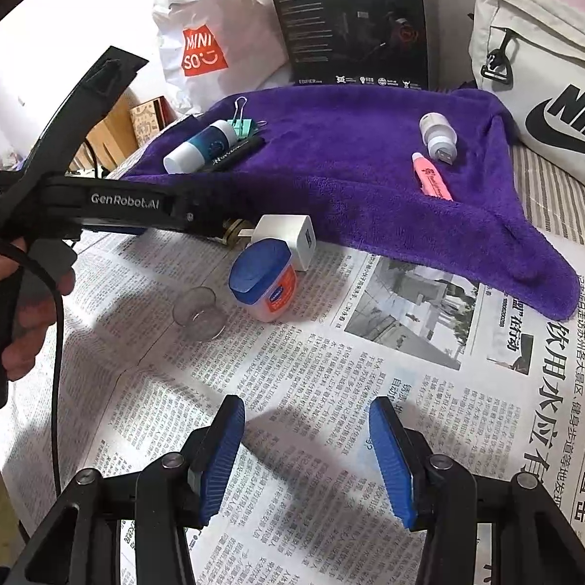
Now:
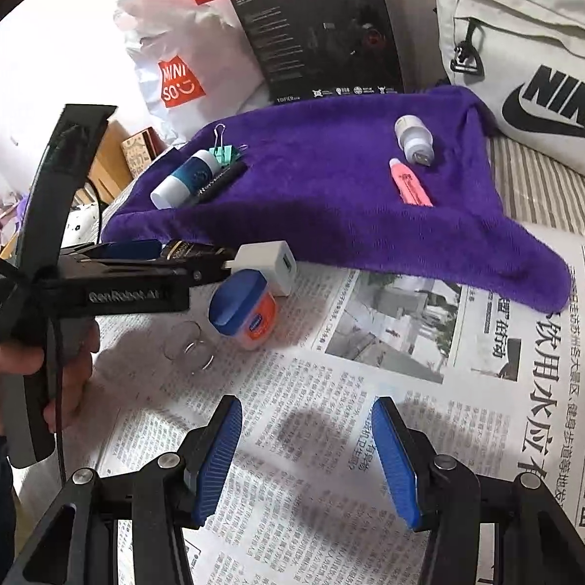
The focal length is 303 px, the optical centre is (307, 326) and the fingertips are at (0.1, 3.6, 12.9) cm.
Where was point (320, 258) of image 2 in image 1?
[340, 238]
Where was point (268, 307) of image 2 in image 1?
[289, 280]
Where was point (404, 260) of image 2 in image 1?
[423, 251]
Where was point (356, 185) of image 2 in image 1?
[377, 173]
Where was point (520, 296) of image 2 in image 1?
[532, 300]
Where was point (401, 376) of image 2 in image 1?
[419, 360]
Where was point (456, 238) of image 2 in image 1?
[476, 236]
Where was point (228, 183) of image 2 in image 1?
[245, 156]
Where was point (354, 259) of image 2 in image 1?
[375, 243]
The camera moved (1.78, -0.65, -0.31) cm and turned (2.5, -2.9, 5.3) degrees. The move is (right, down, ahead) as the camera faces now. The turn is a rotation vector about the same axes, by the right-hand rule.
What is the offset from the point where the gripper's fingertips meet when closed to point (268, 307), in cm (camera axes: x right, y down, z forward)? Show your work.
Match in image 1: (289, 280)
Lens distortion: small
With the camera's turn undone = (289, 280) rotated by (-2.5, 2.9, -5.3) degrees = (301, 295)
Parallax in x = 301 − 268 = 33 px
Pixels from centre = 301 − 307 = -6 px
Depth = (focal length × move right − pixels from centre × move ahead) / parallax = (303 × 1.78 − (-6) × (-0.31)) / 33 = (539.34 − 1.86) / 33 = 537.48 / 33 = 16.3 cm
Right of the camera = (x − centre x) × depth / focal length = (268 − 307) × 16.3 / 303 = -2.1 cm
Down from the camera = (y − centre y) × depth / focal length = (307 − 326) × 16.3 / 303 = -1.0 cm
Offset = (right, down, depth) − fingertips = (-2.1, -1.0, 16.3) − (0.1, 3.6, 12.9) = (-2.2, -4.6, 3.4) cm
If I closed now, would that point be between the fingertips? no
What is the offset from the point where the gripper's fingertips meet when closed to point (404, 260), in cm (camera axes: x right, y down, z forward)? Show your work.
Match in image 1: (423, 251)
Lens distortion: too large to triangulate
Depth ≈ 15.2 cm
Right of the camera ≈ 5.1 cm
Down from the camera ≈ -3.5 cm
Offset = (right, down, depth) − fingertips = (5.1, -3.5, 15.2) − (0.1, 3.6, 12.9) = (5.0, -7.1, 2.3) cm
If I closed now, would that point be between the fingertips? no
